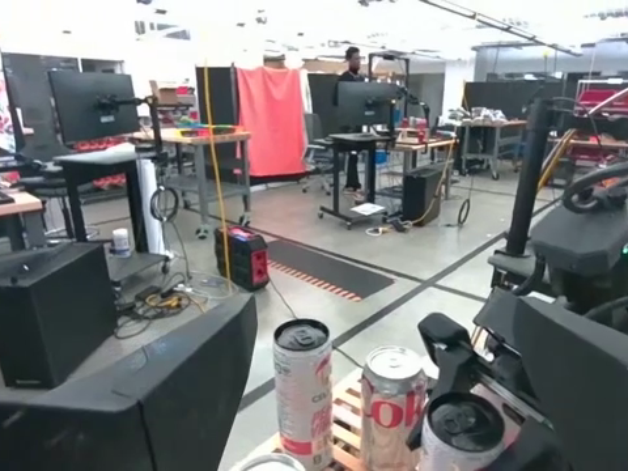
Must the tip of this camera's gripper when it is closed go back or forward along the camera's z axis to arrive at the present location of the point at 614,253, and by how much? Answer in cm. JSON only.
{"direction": "forward", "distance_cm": 16.2}

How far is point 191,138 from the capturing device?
3.885 metres

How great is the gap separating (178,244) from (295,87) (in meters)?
3.010

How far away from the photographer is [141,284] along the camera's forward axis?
3.280 meters

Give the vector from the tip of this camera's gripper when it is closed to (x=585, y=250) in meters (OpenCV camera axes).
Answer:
(0.163, -0.010, 0.161)

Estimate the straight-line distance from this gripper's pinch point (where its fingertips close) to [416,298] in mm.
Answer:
3000

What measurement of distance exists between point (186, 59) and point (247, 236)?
12.440ft

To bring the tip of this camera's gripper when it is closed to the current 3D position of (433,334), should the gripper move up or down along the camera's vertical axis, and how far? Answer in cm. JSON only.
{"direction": "down", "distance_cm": 6.5}

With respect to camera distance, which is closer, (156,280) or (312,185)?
(156,280)

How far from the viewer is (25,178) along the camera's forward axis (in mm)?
2826

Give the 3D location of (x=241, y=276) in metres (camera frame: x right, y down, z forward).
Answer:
(-0.532, 0.307, 3.196)

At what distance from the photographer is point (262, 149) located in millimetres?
5815

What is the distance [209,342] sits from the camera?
0.080 meters

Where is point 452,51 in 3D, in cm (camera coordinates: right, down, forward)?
(193.0, -256.7, 578.0)

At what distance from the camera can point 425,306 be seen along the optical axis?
287.9 centimetres

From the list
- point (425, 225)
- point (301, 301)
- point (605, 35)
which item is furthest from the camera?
point (605, 35)

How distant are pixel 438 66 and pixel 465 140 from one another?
111.5 centimetres

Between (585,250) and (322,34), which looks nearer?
(585,250)

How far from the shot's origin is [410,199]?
4.623 metres

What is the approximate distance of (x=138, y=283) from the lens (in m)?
3.302

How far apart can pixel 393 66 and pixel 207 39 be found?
251.0cm

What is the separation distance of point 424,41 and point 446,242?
3.232 meters

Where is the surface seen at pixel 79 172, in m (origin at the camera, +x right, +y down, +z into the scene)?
(-1.543, -0.418, 2.914)

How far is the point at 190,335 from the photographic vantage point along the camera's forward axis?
0.081 m

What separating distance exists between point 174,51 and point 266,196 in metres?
2.262

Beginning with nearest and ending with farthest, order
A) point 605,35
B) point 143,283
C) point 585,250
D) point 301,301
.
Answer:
point 585,250 < point 301,301 < point 143,283 < point 605,35

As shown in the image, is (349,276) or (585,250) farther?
(349,276)
